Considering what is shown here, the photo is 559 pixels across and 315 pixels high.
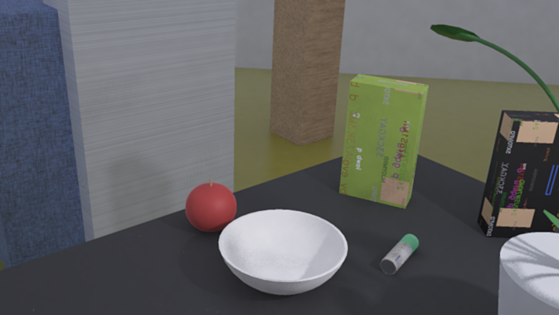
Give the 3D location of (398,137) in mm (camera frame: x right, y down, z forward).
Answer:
(166, -28, 776)

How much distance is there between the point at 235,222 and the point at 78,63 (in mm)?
1105

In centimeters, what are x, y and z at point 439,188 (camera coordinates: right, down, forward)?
(25.3, 4.9, 87.9)

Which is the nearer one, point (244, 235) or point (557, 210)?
point (244, 235)

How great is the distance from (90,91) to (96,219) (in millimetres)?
430

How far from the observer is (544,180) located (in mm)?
716

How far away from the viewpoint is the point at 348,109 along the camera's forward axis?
2.597 ft

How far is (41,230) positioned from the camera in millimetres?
1788

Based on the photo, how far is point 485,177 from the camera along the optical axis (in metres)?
2.638

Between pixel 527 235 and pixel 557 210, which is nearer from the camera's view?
pixel 527 235

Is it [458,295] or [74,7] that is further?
[74,7]

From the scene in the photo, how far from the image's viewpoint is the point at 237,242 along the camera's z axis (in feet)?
2.203

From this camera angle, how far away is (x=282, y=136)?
9.742 feet

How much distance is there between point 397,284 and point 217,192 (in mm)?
249

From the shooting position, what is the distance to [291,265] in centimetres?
66.7

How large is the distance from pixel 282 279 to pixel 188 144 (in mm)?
1342

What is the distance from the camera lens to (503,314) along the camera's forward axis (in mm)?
503
